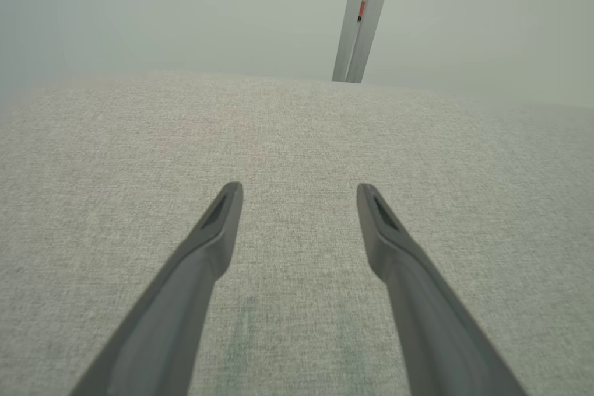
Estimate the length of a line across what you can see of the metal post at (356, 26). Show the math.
Physical size ≈ 7.7 cm
Opposite edges: (342, 24), (375, 31)
Size in pixels = √((375 - 342)² + (31 - 24)²) = 34 px
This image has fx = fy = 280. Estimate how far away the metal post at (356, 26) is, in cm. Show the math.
Depth = focal length × physical size / size in pixels = 280 × 7.7 / 34 = 63.4 cm
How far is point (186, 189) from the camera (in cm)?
19.6
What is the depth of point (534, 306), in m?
0.16
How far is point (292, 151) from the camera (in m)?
0.24
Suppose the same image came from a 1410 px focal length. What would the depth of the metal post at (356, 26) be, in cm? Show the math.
Depth = focal length × physical size / size in pixels = 1410 × 7.7 / 34 = 319.3 cm
